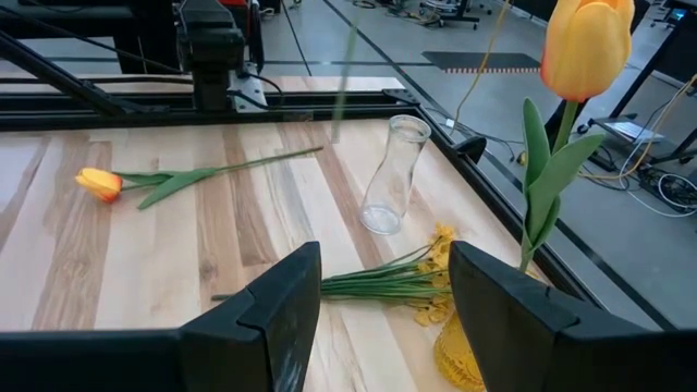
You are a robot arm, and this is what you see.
### If the gripper visits the leaf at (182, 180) and then comes home, is the outward part of the trip rightward as seen from the wrist camera?
No.

### To grab the leaf, should the gripper head left or right in the camera's view?
Left.

